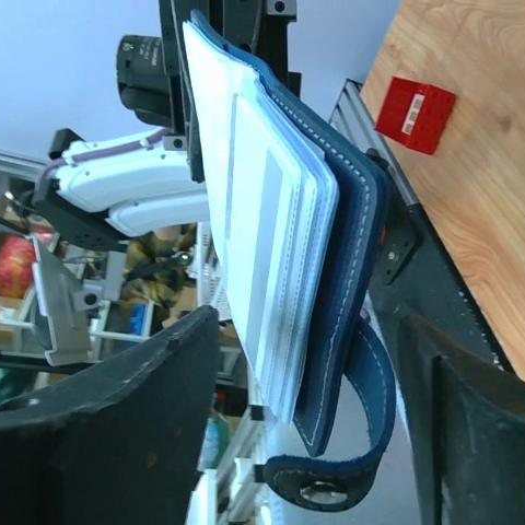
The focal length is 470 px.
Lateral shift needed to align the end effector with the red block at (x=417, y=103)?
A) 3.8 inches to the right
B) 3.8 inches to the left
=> A)
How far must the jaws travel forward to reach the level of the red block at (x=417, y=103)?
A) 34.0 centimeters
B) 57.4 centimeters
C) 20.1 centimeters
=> A)
